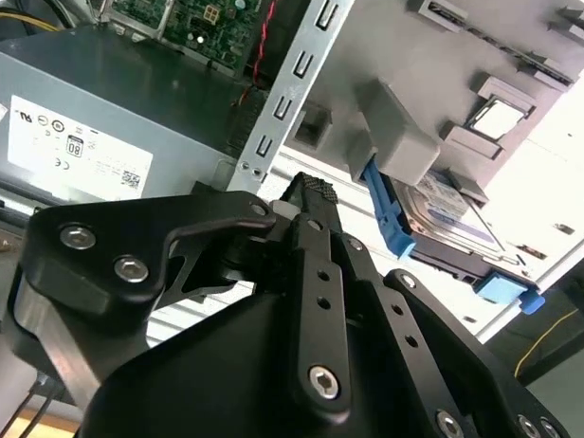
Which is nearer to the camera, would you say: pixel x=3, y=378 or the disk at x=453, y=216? disk at x=453, y=216
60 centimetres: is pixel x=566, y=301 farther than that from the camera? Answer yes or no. Yes.
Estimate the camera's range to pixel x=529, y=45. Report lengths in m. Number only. 0.311
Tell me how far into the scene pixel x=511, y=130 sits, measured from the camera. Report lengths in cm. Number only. 34.8
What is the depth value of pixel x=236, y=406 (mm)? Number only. 60
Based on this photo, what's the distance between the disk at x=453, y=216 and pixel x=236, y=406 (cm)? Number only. 26.3
